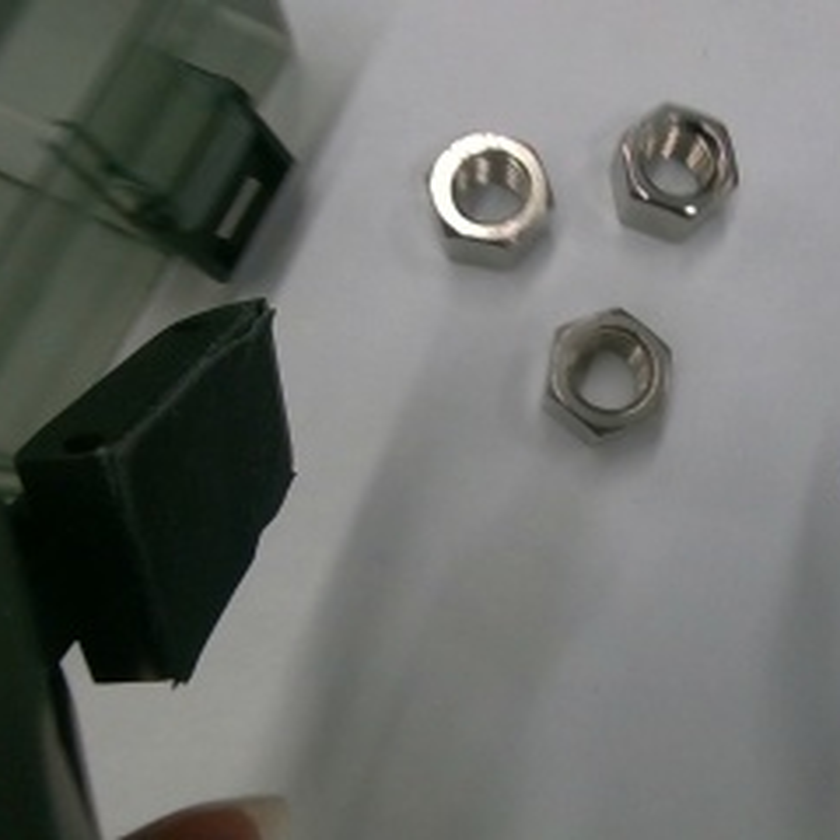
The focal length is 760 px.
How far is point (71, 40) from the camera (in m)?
0.15
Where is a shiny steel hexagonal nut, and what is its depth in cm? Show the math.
Location: (614, 334)
Edges: (543, 403), (662, 344)
Span in pixels = √((662 − 543)² + (403 − 344)²) = 133 px
Real span ≈ 2.4 cm
Depth = focal length × real span ÷ span in pixels = 760 × 2.4 ÷ 133 = 13.7 cm
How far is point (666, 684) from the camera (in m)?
0.13
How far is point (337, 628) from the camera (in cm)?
13.3
